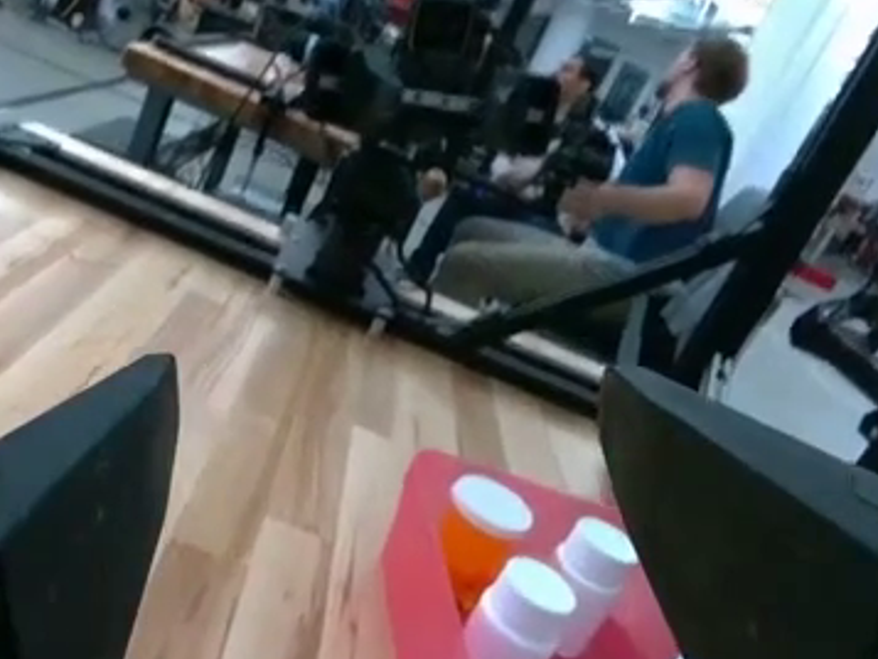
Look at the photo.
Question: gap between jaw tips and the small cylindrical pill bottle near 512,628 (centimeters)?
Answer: The gap is 30.4 cm.

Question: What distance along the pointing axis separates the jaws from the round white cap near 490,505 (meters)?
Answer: Approximately 0.261 m.

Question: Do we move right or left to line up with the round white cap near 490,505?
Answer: Hmm, right.

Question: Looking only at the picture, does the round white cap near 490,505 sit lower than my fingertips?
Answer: Yes.

